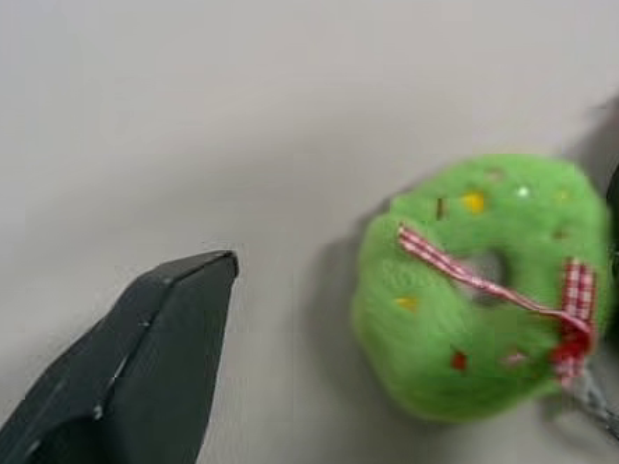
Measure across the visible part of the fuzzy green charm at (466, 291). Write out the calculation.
Physical size ~ 6.3 cm
Endpoints: (357, 333), (609, 238)
Apparent size = sqrt((609 - 357)**2 + (333 - 238)**2) = 269 px
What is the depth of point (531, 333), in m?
0.116
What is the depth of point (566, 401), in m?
0.129
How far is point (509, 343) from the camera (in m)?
0.116
